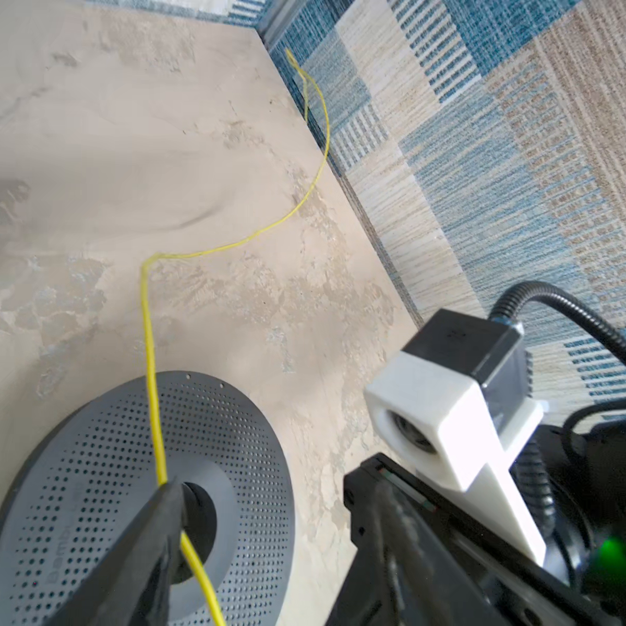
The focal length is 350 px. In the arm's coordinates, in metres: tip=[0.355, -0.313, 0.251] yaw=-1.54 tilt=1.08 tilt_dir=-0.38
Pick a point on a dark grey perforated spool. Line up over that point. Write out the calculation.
Dark grey perforated spool: at (85, 483)
Going straight down, the gripper lands at: (108, 502)
Gap right in the picture ≈ -0.015 m
Gap up in the picture ≈ 0.009 m
Picture right, in the arm's axes = (cos(yaw), sin(yaw)) = (cos(-1.54), sin(-1.54)) = (0.031, -1.000)
Picture up, in the arm's axes = (-sin(yaw), cos(yaw)) = (1.000, 0.031)
Move = gap right × picture right + gap up × picture up = -0.015 × (0.031, -1.000) + 0.009 × (1.000, 0.031) = (0.009, 0.015) m
Goal = tip + move = (0.355, -0.313) + (0.009, 0.015) = (0.364, -0.298) m
Distance to move = √(0.009² + 0.015²) = 0.017 m
Lined up already (within 0.02 m)? 0.017 < 0.02, so yes
